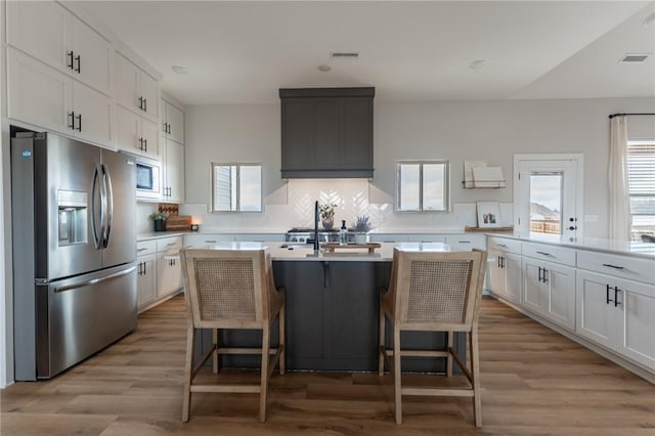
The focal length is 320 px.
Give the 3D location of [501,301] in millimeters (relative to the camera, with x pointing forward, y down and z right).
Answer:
(4273, 1099, 2298)

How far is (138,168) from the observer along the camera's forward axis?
12.6 ft

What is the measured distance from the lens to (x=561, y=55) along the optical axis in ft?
11.3

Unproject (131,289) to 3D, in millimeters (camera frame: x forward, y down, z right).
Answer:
(3061, 671, -1849)

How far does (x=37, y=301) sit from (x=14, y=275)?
22 cm

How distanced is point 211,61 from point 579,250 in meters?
4.04

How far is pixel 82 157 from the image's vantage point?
8.13 ft

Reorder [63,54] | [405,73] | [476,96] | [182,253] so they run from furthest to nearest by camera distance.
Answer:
[476,96] → [405,73] → [63,54] → [182,253]

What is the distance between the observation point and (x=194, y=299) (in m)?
1.84

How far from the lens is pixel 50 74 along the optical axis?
7.93 feet

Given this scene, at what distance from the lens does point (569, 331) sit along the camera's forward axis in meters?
2.96

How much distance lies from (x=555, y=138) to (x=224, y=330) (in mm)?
5298

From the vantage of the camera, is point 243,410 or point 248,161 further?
point 248,161

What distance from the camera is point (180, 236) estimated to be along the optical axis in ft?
14.9

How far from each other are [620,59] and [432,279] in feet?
13.0

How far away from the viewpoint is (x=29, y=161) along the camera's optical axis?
218cm

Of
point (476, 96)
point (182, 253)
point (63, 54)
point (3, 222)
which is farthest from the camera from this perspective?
point (476, 96)

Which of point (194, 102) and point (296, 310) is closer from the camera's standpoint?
point (296, 310)

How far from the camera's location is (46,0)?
94.1 inches

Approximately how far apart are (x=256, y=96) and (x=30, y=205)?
10.4 feet

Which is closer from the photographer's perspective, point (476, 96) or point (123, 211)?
point (123, 211)

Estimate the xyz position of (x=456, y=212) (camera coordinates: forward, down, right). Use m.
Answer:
(4.99, -0.09, 1.99)

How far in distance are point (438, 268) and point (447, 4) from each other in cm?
215
